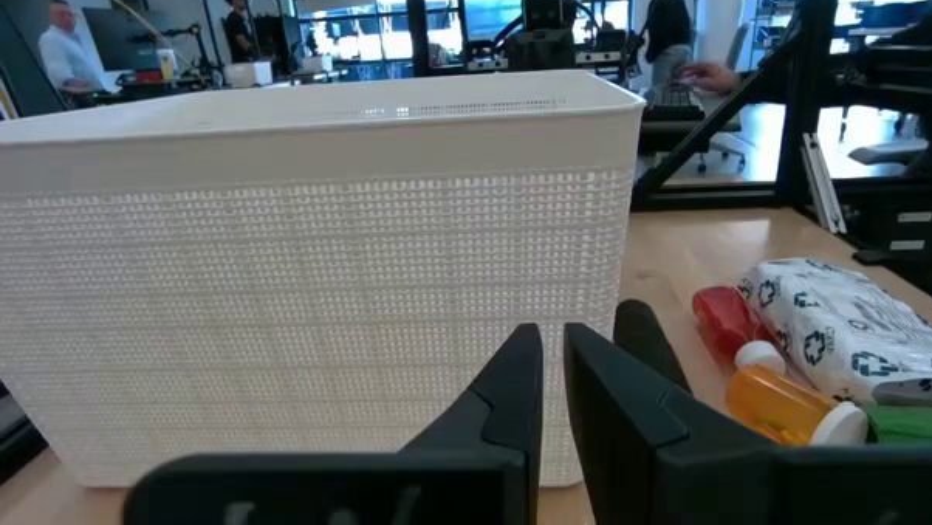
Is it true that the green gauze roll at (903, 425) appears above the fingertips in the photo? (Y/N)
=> N.
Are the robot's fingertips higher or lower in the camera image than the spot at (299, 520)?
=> Higher.
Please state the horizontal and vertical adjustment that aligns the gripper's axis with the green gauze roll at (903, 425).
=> 0.221 meters to the right, then 0.135 meters down.
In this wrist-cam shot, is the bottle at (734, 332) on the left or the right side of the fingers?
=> Right.
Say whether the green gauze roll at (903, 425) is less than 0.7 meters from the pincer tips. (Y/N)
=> Y.
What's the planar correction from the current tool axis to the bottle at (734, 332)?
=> 0.178 meters to the right, then 0.142 meters down.
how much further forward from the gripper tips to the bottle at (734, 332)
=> About 0.259 meters.
